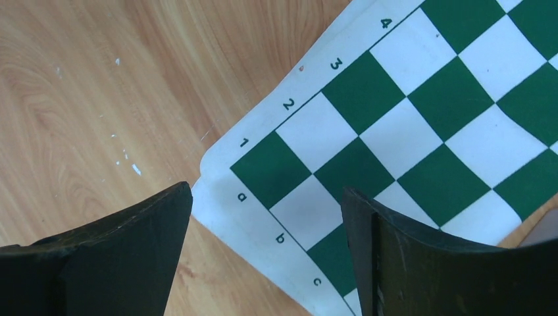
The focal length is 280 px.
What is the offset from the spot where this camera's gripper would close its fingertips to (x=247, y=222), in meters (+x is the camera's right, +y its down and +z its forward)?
(-0.013, 0.026, 0.037)

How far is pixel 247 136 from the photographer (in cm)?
18.0

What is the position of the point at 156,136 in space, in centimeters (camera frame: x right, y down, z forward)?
(-7.7, -1.3, 18.3)

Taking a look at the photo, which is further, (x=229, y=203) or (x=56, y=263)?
(x=229, y=203)

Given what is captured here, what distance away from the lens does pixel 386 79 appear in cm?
17.3

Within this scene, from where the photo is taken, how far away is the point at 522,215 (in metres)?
0.179

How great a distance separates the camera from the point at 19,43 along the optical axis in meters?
0.179

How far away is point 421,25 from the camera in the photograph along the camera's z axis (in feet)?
0.552

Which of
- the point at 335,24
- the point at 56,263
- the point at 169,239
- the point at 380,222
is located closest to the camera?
the point at 56,263

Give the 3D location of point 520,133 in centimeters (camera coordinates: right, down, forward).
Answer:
(14.9, -1.4, 17.0)

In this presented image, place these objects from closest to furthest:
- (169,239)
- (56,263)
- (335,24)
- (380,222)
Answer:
(56,263) < (380,222) < (169,239) < (335,24)

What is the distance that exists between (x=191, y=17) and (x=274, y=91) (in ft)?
0.226

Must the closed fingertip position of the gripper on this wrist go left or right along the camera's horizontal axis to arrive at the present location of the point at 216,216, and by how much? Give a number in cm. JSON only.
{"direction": "left", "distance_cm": 3.3}

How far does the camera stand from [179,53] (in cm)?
17.7

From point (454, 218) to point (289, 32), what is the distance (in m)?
0.157

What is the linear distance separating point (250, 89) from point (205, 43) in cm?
4.0

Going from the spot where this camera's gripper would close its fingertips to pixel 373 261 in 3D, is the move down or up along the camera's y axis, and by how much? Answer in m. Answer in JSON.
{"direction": "down", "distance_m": 0.018}

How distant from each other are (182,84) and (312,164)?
97 millimetres

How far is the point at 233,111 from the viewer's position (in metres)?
0.180

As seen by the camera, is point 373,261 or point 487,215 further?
point 487,215

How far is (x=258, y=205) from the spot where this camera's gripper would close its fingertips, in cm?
3.9

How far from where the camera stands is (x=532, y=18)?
165 mm

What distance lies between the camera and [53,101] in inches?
7.18

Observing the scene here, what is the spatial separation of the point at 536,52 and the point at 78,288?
243mm

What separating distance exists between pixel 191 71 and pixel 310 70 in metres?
0.074

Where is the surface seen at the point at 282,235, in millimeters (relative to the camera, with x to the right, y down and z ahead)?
(4, 52, 186)

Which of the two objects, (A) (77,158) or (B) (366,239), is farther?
(A) (77,158)
